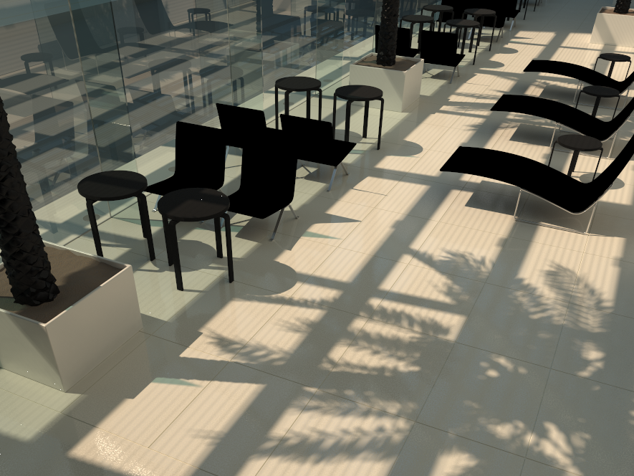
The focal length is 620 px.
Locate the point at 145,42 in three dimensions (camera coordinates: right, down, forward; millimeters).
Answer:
(-1951, -2162, 7618)

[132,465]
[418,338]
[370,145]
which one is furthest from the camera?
[370,145]

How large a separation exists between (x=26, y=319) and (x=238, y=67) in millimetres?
5662

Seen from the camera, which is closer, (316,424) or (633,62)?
(316,424)

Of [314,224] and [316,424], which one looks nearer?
[316,424]

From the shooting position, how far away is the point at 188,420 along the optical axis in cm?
453

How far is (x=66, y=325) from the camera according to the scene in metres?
4.68

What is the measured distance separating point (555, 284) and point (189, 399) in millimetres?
3886

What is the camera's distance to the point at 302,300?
239 inches

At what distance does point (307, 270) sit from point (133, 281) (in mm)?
1907

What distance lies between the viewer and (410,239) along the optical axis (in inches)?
285

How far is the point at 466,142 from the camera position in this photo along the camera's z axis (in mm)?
10094

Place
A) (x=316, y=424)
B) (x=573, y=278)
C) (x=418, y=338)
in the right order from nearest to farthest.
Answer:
(x=316, y=424), (x=418, y=338), (x=573, y=278)

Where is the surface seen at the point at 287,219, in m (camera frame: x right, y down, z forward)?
(-0.35, -0.20, 7.60)

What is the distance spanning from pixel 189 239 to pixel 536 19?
50.0 ft

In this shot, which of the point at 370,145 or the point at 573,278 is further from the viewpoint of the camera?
the point at 370,145

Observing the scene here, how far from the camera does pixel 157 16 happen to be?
7.74 metres

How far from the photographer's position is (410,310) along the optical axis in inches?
234

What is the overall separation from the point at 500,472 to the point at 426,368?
1.19m

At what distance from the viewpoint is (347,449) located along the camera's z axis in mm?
4305

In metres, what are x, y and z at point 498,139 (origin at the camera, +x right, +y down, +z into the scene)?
(2.82, -1.48, 10.24)

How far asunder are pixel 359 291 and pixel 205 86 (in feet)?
13.5

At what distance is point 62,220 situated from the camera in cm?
683
